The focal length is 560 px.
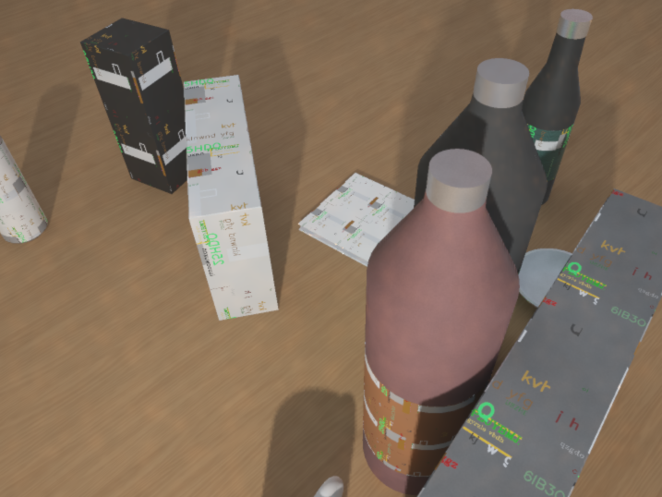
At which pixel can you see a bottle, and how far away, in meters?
[433,321], 0.295 meters

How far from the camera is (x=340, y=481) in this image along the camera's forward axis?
41.6 centimetres

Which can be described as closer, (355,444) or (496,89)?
(496,89)

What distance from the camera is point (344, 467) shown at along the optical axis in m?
0.484

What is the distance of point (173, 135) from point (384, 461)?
467 millimetres

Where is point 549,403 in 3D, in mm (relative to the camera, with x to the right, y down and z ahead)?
(119, 84, 305)

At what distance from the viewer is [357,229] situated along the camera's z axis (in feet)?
2.184

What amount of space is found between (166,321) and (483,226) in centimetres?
41.1

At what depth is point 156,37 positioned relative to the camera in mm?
617

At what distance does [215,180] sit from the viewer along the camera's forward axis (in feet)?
1.695

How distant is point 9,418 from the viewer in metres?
0.524

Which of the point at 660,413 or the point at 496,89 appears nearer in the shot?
the point at 496,89

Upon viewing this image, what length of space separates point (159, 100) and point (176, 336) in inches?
10.98

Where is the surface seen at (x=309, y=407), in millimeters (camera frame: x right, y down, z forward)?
(-20, 149, 523)

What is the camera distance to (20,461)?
49.6cm

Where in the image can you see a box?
(142,99)

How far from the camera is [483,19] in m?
1.052

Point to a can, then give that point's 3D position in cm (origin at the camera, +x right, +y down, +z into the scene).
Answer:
[1,187], at (-36.6, -6.7, 61.9)

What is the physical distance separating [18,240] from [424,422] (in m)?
0.547

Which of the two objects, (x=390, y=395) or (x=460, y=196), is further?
(x=390, y=395)
